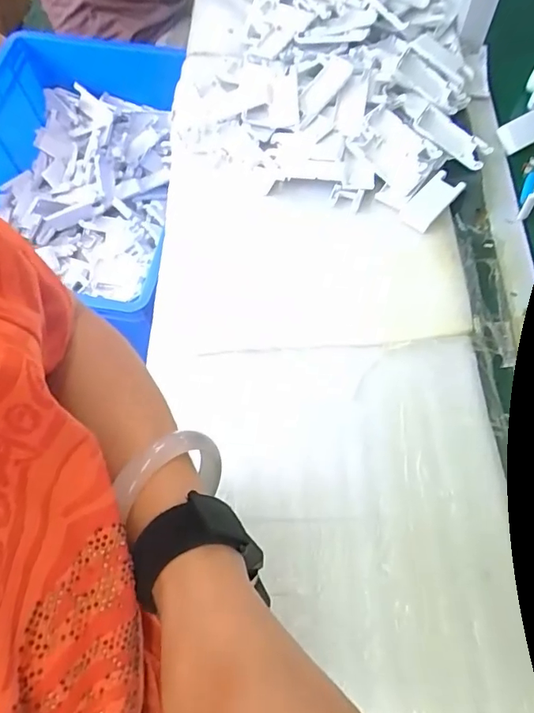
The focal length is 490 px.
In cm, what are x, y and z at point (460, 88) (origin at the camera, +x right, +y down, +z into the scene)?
(28.0, -38.5, 70.9)

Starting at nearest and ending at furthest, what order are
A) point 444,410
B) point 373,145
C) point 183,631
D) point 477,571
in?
1. point 183,631
2. point 477,571
3. point 444,410
4. point 373,145

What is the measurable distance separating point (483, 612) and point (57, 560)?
0.391 metres

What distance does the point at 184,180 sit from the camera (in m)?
0.680

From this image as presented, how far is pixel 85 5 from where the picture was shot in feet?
3.031

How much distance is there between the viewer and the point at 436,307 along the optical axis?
556 millimetres

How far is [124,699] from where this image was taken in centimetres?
19.6

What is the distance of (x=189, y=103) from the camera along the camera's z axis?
722 mm

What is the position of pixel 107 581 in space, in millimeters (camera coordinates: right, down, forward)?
(-64, 91, 198)

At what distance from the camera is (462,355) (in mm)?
533

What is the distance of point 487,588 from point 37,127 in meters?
1.073

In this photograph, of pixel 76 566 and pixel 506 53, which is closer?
pixel 76 566

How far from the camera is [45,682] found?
17.5 centimetres

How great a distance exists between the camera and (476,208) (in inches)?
24.81

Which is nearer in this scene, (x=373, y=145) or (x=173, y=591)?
(x=173, y=591)

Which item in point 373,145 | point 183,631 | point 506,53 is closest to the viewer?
point 183,631

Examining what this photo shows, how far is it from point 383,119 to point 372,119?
0.067ft

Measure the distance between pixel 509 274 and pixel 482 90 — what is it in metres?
0.323

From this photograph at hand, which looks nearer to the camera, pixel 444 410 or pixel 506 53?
pixel 444 410

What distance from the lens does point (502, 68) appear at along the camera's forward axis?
0.750 metres

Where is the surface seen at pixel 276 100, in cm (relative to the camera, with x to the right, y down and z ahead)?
(1.2, -33.8, 65.0)

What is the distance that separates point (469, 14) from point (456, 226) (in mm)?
391

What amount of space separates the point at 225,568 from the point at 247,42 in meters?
0.783
